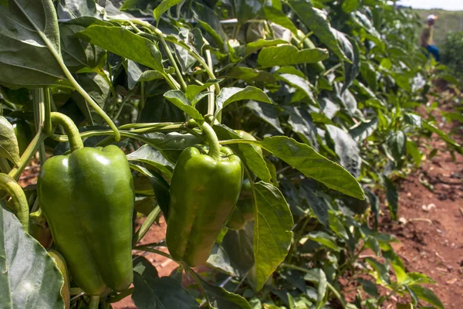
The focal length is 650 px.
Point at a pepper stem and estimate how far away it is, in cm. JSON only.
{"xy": [68, 130], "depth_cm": 54.6}
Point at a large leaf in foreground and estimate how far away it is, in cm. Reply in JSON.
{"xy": [270, 230], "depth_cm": 67.0}
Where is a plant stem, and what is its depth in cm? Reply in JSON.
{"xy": [73, 79], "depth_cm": 58.1}
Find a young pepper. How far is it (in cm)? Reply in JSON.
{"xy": [89, 212], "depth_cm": 53.3}
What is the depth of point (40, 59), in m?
0.576
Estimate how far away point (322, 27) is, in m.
0.929
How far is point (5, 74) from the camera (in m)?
0.567
